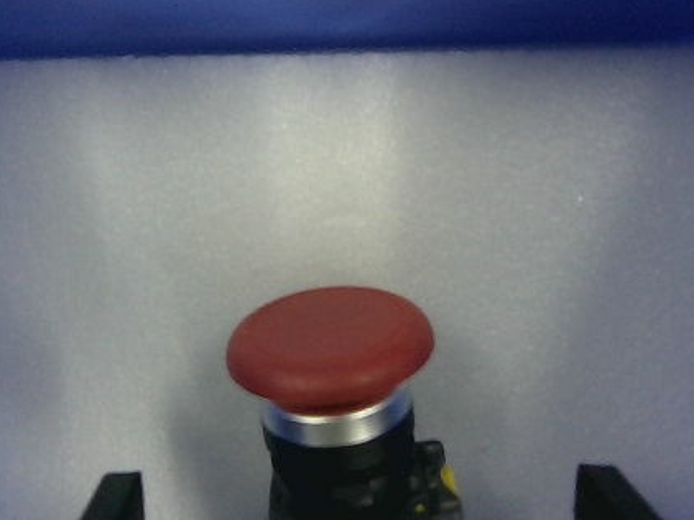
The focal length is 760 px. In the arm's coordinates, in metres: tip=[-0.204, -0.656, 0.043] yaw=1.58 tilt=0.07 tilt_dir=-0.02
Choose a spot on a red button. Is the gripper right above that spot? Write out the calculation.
Red button: at (329, 351)
Where the gripper would land: (355, 492)
Offset right in the image ≈ -0.006 m
Offset up in the image ≈ 0.037 m
Image right, in the arm's axes = (cos(yaw), sin(yaw)) = (cos(1.58), sin(1.58)) = (-0.009, 1.000)
Image up, in the arm's axes = (-sin(yaw), cos(yaw)) = (-1.000, -0.009)
Move = offset right × image right + offset up × image up = -0.006 × (-0.009, 1.000) + 0.037 × (-1.000, -0.009) = (-0.037, -0.006) m
Target = tip + move = (-0.204, -0.656) + (-0.037, -0.006) = (-0.241, -0.662) m
Length of the move = √((-0.037)² + (-0.006)²) = 0.037 m
Lined up (within 0.02 m)? 0.037 ≥ 0.02, so no
